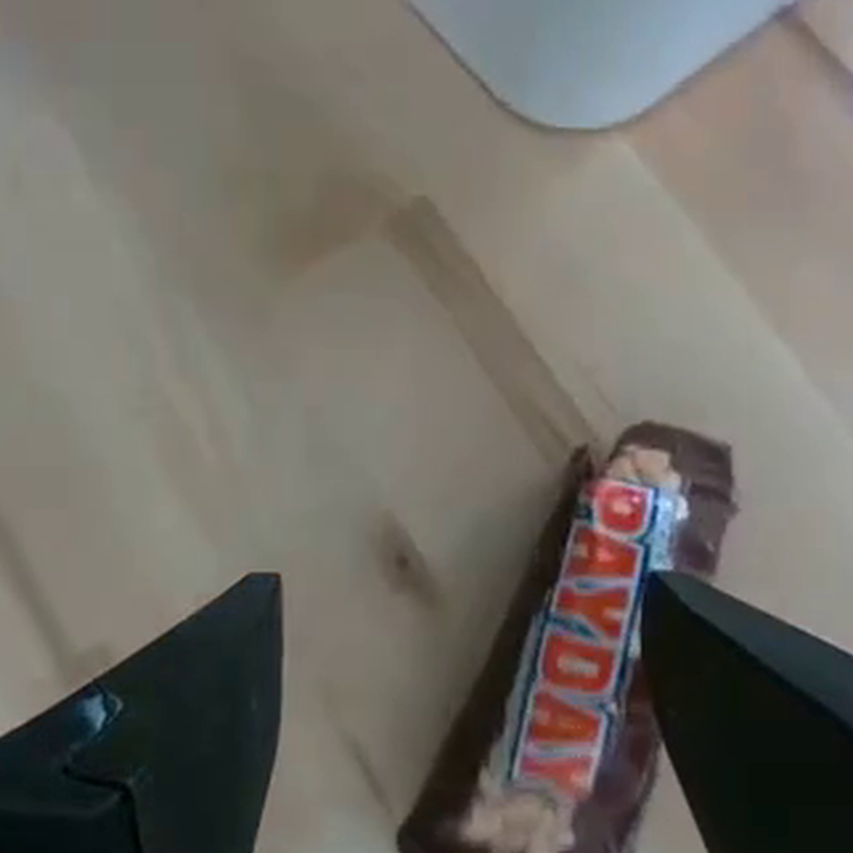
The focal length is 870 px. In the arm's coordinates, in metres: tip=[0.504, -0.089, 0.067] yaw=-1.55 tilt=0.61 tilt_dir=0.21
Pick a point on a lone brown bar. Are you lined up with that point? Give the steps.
Lone brown bar: pixel (581, 674)
Spot straight below the gripper: (496, 637)
Gap right in the picture ≈ 0.014 m
Gap up in the picture ≈ -0.006 m
Picture right, in the arm's axes = (cos(yaw), sin(yaw)) = (cos(-1.55), sin(-1.55)) = (0.021, -1.000)
Picture up, in the arm's axes = (-sin(yaw), cos(yaw)) = (1.000, 0.021)
Move = gap right × picture right + gap up × picture up = 0.014 × (0.021, -1.000) + (-0.006) × (1.000, 0.021) = (-0.006, -0.014) m
New position = tip + move = (0.504, -0.089) + (-0.006, -0.014) = (0.498, -0.103) m
Length of the move = √((-0.006)² + (-0.014)²) = 0.015 m
Lined up (within 0.02 m)? 0.015 < 0.02, so yes
